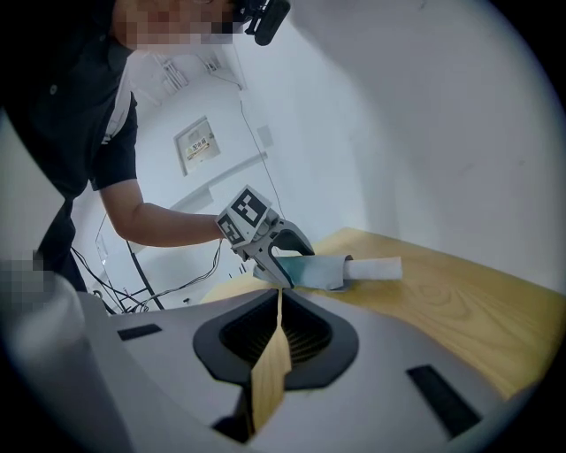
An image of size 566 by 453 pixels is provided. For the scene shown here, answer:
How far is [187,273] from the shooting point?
1.382 meters

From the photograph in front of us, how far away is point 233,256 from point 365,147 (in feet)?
4.634

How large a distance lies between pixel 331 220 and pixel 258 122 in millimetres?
1064

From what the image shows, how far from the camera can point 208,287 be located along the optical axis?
139.5cm

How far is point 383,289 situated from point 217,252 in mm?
1478

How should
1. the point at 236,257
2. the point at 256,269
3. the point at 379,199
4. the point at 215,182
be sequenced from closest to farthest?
the point at 379,199 → the point at 256,269 → the point at 215,182 → the point at 236,257

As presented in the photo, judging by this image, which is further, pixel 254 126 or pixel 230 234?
pixel 254 126

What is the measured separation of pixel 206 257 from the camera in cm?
135.6

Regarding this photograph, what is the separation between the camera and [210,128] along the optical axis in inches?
44.25

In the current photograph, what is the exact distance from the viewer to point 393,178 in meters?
0.196

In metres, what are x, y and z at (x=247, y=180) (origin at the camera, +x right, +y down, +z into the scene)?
(-0.342, -0.418, 1.208)

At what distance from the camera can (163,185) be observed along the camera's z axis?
1164mm

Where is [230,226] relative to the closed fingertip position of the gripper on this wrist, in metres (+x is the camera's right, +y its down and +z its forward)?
(-0.078, -0.050, 0.101)

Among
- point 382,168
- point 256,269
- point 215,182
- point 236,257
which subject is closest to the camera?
point 382,168

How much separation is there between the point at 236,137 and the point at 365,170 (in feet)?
4.238

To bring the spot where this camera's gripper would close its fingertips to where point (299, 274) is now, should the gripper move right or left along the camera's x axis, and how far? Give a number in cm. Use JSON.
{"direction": "right", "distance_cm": 3.8}

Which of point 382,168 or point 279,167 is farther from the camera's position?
point 279,167

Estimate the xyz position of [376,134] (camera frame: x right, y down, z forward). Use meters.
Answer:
(0.168, -0.163, 0.185)

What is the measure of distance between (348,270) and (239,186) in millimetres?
1229

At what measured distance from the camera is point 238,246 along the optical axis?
0.229 meters

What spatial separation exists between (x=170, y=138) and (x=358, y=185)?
193.1 centimetres

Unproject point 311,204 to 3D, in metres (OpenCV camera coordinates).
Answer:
(0.173, -0.122, 0.793)

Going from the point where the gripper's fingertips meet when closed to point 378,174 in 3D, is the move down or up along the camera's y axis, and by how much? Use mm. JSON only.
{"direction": "up", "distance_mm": 156}

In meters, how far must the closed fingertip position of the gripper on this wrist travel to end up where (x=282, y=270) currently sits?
0.131

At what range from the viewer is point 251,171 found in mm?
1199

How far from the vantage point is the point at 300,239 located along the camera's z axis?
28.0 cm
